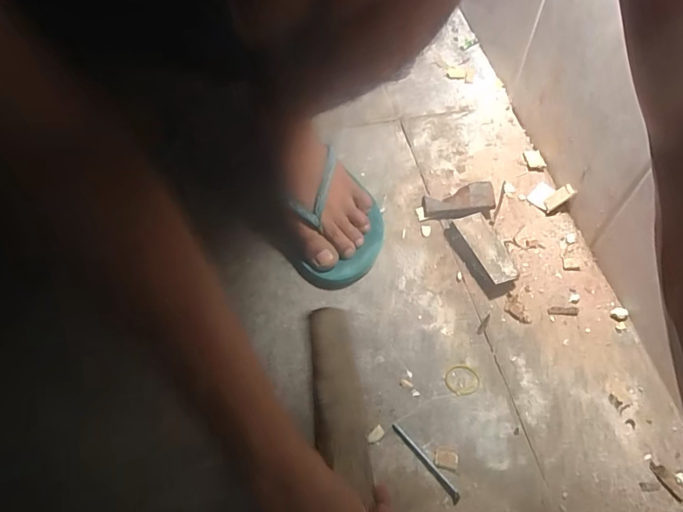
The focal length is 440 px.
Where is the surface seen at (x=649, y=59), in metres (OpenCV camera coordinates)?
(0.150, -0.095, 0.204)

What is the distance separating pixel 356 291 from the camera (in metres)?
0.46

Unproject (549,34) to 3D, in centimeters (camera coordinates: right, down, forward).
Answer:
(24.4, -25.9, 50.0)

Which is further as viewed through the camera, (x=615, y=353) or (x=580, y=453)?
(x=615, y=353)

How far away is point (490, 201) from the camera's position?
0.49 meters

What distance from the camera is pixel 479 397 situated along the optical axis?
39.3 cm

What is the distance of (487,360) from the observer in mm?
411

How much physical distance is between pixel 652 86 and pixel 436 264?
284 millimetres

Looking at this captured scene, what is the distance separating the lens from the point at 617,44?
38.5 centimetres

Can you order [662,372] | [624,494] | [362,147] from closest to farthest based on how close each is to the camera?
1. [624,494]
2. [662,372]
3. [362,147]

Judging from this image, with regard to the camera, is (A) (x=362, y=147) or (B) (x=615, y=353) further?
(A) (x=362, y=147)

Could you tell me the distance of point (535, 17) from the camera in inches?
20.69

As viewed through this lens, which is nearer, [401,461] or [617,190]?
[401,461]

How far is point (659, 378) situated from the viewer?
0.39 m

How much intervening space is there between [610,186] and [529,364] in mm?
196

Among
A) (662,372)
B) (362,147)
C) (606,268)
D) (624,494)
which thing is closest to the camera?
(624,494)

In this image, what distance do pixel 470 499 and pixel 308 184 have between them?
1.081ft

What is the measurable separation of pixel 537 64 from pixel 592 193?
0.623 feet

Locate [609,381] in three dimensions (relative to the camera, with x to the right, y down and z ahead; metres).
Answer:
(0.250, 0.117, 0.395)

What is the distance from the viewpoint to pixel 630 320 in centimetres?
41.9

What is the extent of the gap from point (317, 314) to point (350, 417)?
78mm

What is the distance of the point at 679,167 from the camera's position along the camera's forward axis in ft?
0.67

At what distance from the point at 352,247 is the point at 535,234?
0.687ft
